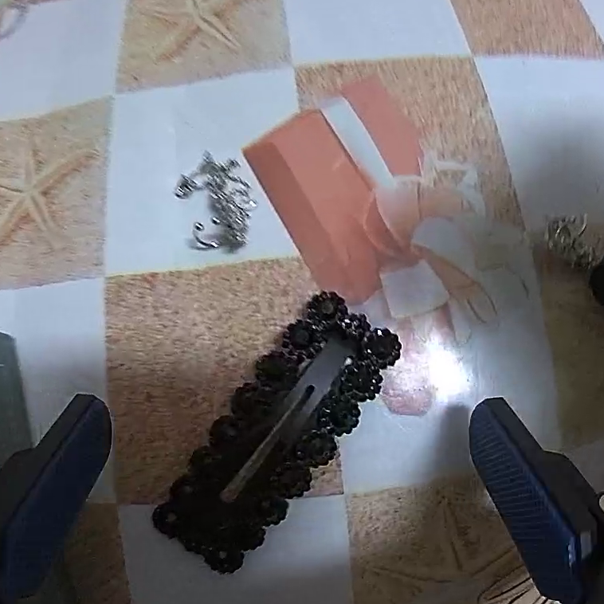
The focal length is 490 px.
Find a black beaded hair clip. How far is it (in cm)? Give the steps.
Location: (262, 453)
Endpoints: (231, 400), (323, 465)
Apparent size = sqrt((323 - 231)^2 + (465 - 400)^2) = 113 px
True size ≈ 2.9 cm
Depth = focal length * true size / apparent size = 490 * 2.9 / 113 = 12.6 cm
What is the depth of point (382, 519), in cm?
11.8
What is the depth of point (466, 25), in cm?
16.0
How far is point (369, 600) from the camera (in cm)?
11.1
